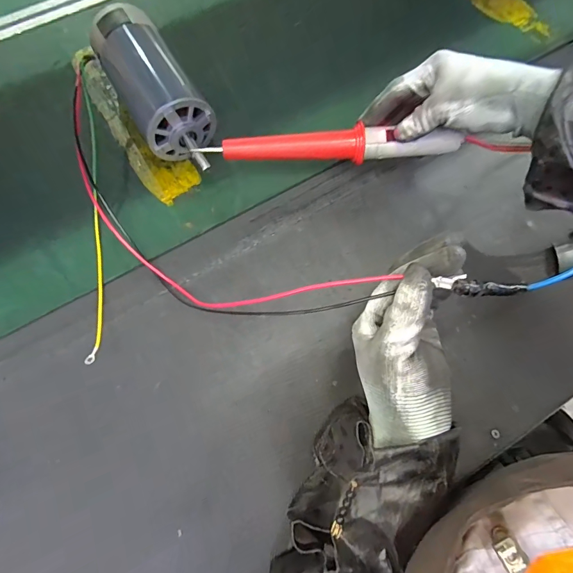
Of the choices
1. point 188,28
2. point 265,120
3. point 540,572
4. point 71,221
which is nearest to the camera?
point 540,572

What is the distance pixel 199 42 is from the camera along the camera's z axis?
1.672 feet

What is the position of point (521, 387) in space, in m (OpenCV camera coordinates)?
(0.233, 0.100, 0.363)

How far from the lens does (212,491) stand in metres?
0.327

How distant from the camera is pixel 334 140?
0.381 metres

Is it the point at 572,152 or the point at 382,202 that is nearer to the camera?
the point at 572,152

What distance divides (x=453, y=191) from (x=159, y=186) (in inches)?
13.43

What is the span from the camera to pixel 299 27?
0.525m

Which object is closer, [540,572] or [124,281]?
[540,572]

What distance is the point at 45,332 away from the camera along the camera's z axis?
366 mm

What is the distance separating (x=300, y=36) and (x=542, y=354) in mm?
511

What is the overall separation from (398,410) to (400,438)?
0.020 meters

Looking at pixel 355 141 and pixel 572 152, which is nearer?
pixel 572 152

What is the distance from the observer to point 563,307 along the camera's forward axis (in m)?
0.389

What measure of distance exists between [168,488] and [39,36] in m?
0.604

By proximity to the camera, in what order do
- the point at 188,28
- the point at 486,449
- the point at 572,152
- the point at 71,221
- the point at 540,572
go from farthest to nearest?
1. the point at 188,28
2. the point at 71,221
3. the point at 486,449
4. the point at 572,152
5. the point at 540,572

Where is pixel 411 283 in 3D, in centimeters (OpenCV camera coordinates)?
(8.3, -0.2, 24.5)

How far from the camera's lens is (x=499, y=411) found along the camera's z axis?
1.165ft

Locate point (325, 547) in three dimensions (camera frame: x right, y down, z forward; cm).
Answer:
(2.7, 17.9, 25.2)

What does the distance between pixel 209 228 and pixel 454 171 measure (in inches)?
11.50

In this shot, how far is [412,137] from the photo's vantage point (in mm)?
367

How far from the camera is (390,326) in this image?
0.247 m

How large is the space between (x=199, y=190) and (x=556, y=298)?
41.1cm
